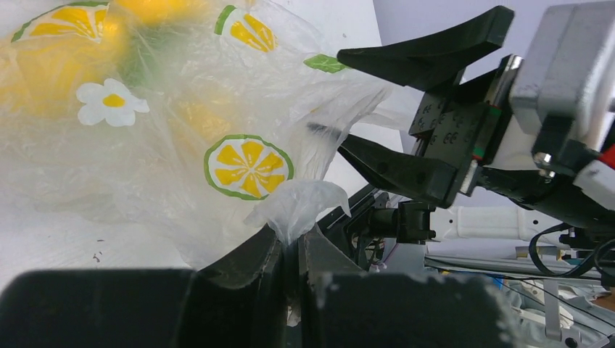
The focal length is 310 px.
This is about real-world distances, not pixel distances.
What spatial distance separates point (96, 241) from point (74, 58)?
0.532 feet

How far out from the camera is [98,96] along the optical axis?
251 mm

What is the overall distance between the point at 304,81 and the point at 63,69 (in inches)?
7.51

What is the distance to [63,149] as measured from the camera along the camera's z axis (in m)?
0.268

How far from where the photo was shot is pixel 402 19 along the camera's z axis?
78.3cm

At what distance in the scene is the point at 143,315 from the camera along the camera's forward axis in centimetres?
3.2

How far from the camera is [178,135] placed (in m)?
0.270

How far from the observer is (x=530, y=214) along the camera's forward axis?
468mm

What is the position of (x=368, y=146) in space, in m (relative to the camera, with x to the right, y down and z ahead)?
(0.042, -0.021, 0.209)

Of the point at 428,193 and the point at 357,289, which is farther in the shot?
the point at 428,193

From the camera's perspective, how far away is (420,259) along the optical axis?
89.7cm

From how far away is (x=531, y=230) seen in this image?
1.536ft

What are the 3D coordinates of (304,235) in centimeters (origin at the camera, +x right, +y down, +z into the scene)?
(0.0, 1.9, 10.7)

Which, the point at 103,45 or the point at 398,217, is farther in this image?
the point at 398,217

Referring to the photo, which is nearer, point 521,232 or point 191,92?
point 191,92

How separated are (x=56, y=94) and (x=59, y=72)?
0.018 metres

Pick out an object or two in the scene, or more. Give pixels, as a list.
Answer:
- bag (297, 206)

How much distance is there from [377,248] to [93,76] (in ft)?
1.992
